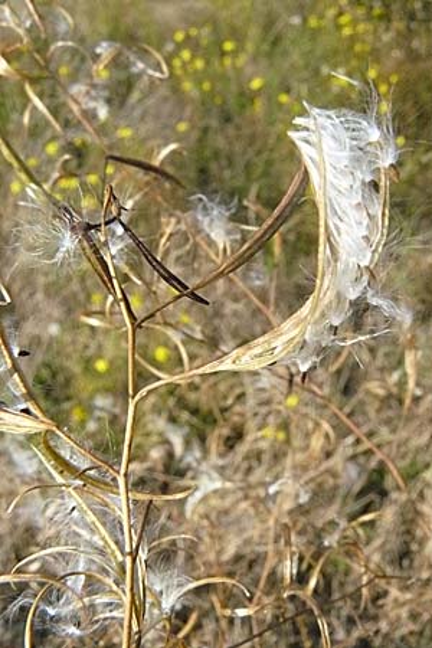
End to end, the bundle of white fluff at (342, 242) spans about 1.1 in.
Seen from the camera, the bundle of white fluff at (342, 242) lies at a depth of 6.5 in.
